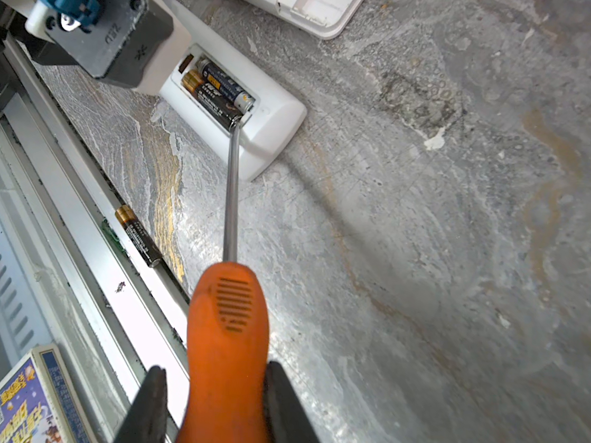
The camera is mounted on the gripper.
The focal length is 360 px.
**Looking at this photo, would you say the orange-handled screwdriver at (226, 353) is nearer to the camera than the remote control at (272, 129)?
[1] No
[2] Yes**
[2]

